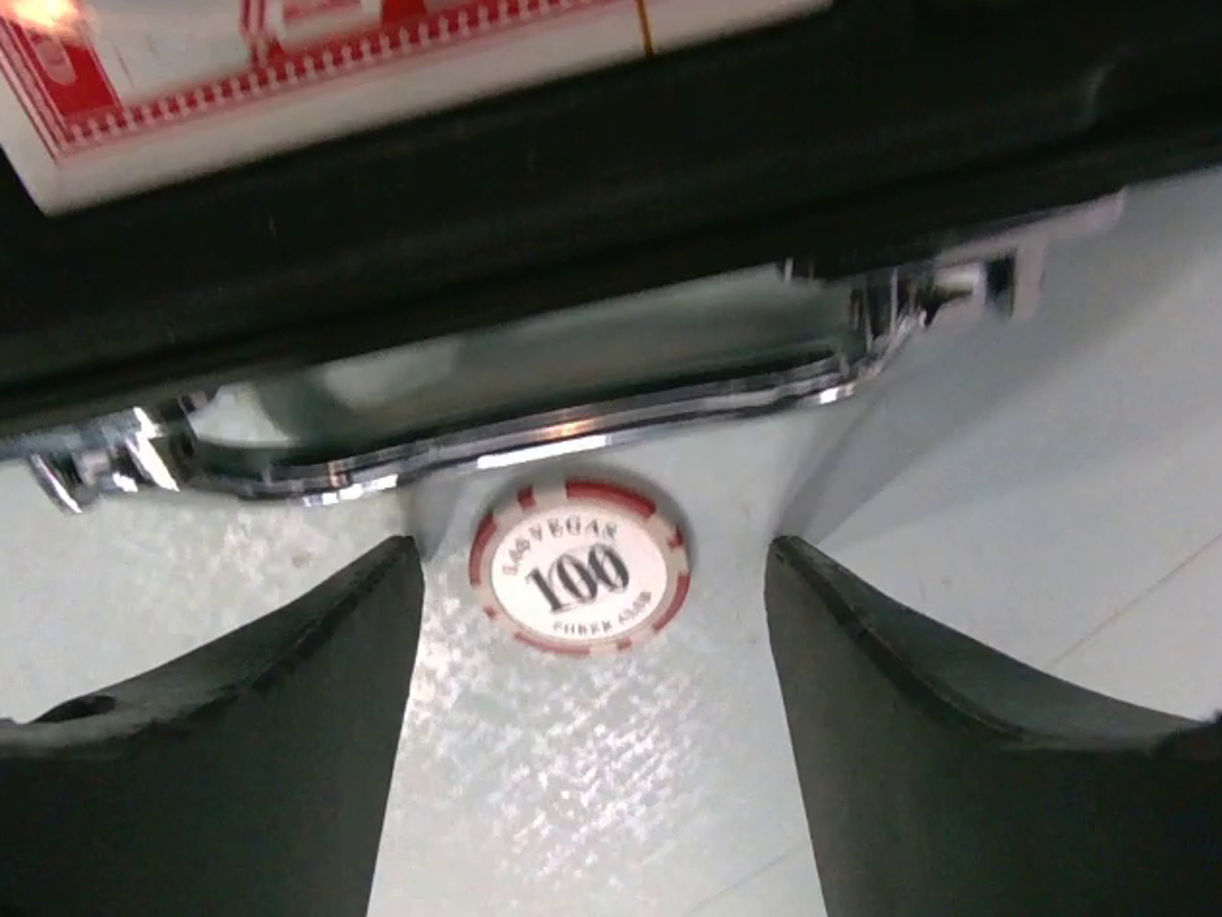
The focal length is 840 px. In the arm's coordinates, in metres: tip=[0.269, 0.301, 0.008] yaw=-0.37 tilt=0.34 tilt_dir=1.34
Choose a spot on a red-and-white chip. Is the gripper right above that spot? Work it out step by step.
Red-and-white chip: at (577, 573)
Where the gripper would land: (589, 548)
Offset right in the image ≈ -0.002 m
Offset up in the image ≈ -0.006 m
Image right, in the arm's axes = (cos(yaw), sin(yaw)) = (cos(-0.37), sin(-0.37)) = (0.932, -0.362)
Image up, in the arm's axes = (-sin(yaw), cos(yaw)) = (0.362, 0.932)
Move = offset right × image right + offset up × image up = -0.002 × (0.932, -0.362) + (-0.006) × (0.362, 0.932) = (-0.004, -0.005) m
Target = tip + move = (0.269, 0.301) + (-0.004, -0.005) = (0.265, 0.296) m
Distance to move = √((-0.004)² + (-0.005)²) = 0.006 m
Lined up (within 0.02 m)? 0.006 < 0.02, so yes
